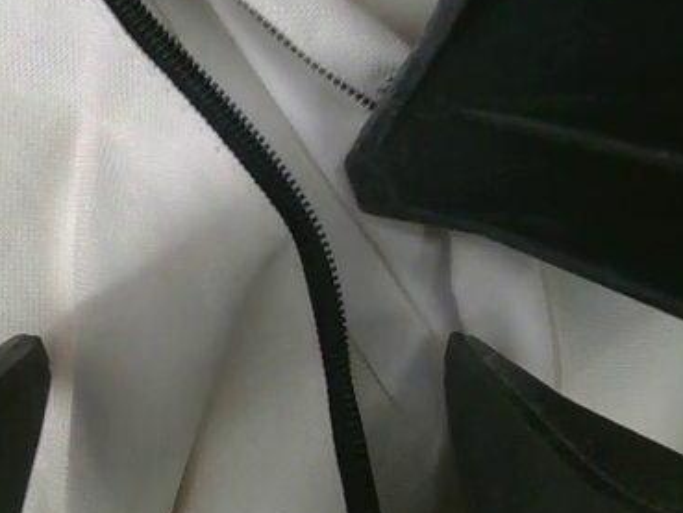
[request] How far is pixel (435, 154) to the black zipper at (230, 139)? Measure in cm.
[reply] About 4 cm
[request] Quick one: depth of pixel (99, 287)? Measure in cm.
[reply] About 15 cm
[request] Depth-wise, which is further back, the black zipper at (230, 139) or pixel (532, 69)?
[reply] The black zipper at (230, 139)
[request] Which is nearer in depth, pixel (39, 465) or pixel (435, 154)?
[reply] Pixel (435, 154)
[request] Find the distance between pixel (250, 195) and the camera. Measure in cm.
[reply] About 15 cm
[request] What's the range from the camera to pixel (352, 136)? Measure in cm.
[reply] About 15 cm
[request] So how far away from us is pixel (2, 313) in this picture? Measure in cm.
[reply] About 15 cm
